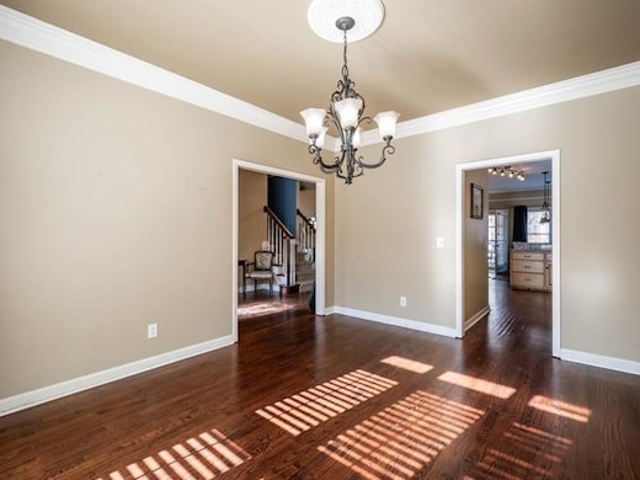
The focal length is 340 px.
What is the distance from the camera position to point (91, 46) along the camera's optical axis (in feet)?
8.55

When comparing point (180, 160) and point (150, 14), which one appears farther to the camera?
point (180, 160)

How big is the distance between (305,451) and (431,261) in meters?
2.92

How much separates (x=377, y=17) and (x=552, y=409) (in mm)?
2975

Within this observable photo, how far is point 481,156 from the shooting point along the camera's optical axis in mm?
3873

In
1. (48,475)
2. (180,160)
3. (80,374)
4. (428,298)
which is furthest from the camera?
(428,298)

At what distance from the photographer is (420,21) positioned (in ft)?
7.66

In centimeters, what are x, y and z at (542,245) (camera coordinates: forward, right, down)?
(824, 532, 12)

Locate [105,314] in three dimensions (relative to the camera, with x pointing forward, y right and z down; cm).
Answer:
(281, -178, 61)

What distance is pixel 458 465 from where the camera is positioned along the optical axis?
186 cm

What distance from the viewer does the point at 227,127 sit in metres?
3.67

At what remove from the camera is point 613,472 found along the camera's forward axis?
1814 millimetres

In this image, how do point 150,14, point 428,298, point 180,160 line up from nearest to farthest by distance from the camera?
point 150,14, point 180,160, point 428,298

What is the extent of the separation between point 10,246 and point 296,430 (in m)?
2.30

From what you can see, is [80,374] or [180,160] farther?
[180,160]

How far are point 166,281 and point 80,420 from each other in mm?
1245

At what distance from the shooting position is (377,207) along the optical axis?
4798 mm

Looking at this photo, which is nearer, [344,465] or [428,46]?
[344,465]

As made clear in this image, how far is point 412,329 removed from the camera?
444 centimetres

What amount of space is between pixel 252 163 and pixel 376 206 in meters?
1.84

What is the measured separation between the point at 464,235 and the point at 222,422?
334 cm

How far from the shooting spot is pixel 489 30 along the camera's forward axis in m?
2.44

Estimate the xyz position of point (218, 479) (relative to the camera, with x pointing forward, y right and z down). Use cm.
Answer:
(175, -52, 122)
